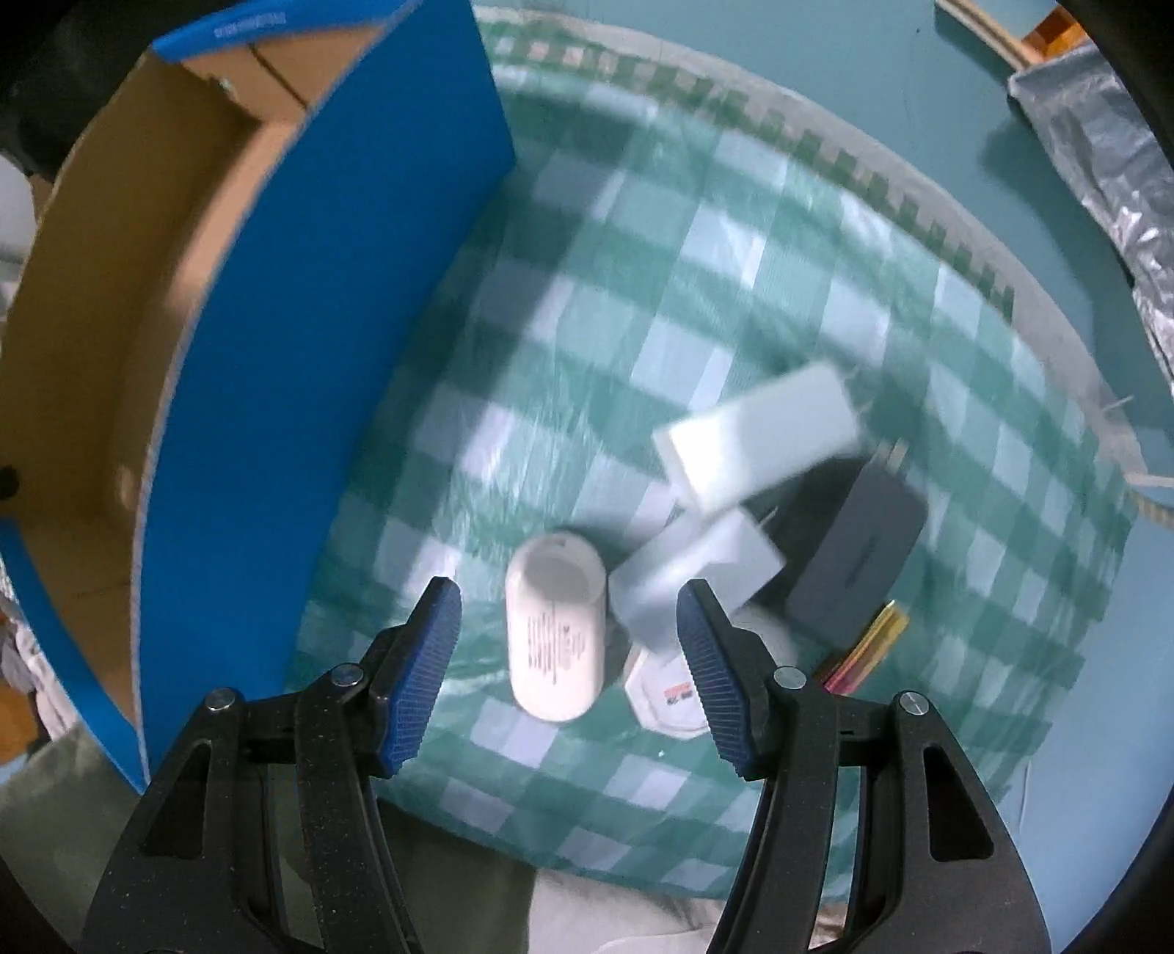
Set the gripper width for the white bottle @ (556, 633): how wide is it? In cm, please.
about 3.5 cm
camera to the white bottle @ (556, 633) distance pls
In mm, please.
about 151 mm
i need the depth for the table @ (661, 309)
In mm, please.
about 167 mm
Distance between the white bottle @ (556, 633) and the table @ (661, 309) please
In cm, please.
about 12.8 cm
